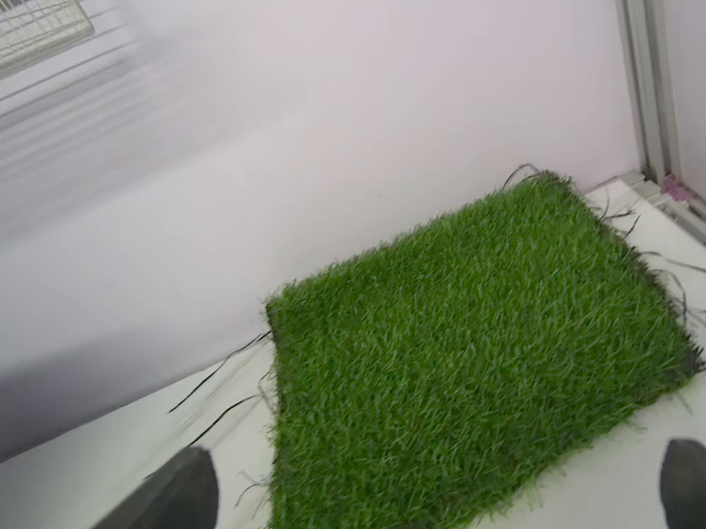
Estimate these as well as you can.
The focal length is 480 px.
Tell me the distance from the viewpoint to the grass mat at [438, 448]. Answer in centimeters. Roughly is fine. Just the number.
Answer: 34
How far would I have to move to get from point [114, 261] to the grass mat at [438, 448] in a straight line (centimeters)? Roughly is fine. Just the number.
Answer: 37
Which is farther out, point [540, 179] or point [676, 292]?
Answer: point [540, 179]
Who's closer to the camera, point [444, 455] or point [114, 261]?
Answer: point [444, 455]
